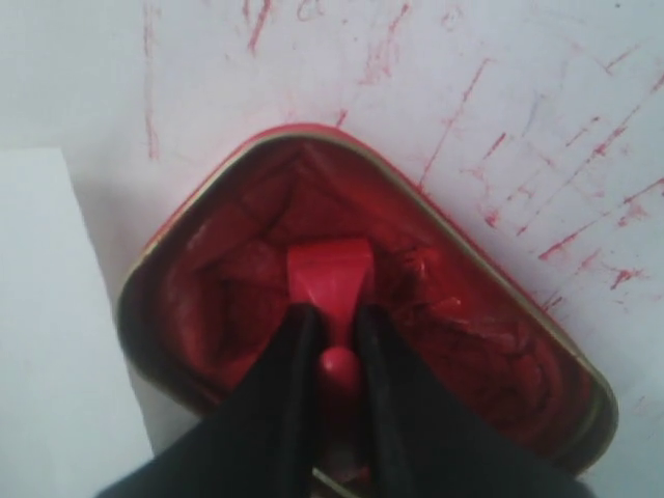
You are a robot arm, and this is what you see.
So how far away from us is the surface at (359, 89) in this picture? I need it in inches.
roughly 4.9 in
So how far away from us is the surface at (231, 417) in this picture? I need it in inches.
roughly 3.0 in
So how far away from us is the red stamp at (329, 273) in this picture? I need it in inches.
roughly 4.5 in
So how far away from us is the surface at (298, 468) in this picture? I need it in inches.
roughly 3.0 in
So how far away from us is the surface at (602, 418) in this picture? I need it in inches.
roughly 5.7 in
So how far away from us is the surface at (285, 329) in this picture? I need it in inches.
roughly 4.1 in
